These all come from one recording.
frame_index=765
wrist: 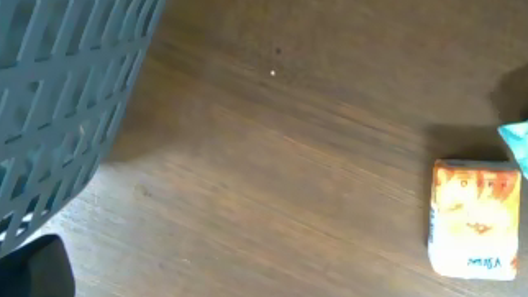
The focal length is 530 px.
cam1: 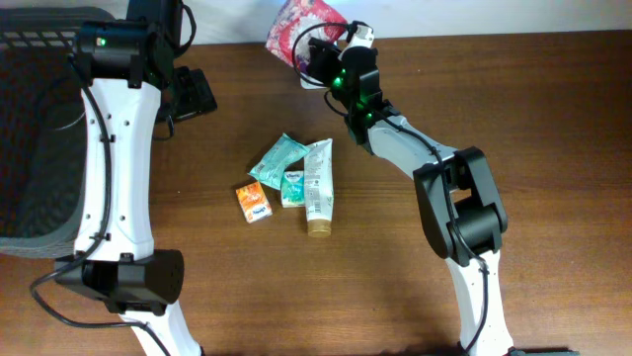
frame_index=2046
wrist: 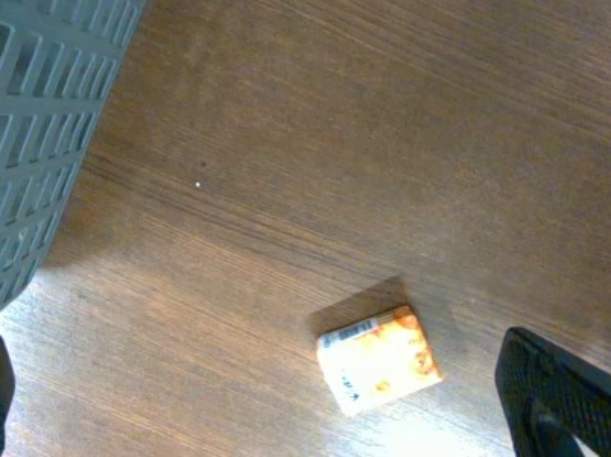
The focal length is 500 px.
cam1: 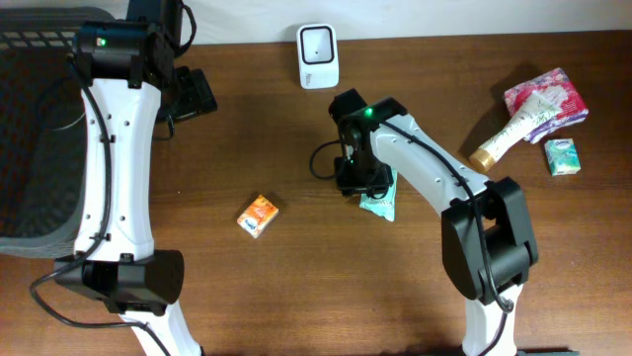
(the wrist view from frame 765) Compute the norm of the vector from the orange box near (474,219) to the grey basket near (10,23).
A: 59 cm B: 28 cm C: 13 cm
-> B
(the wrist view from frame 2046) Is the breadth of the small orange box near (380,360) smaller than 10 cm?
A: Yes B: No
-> A
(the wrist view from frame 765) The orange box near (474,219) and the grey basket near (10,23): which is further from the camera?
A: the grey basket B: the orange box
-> B
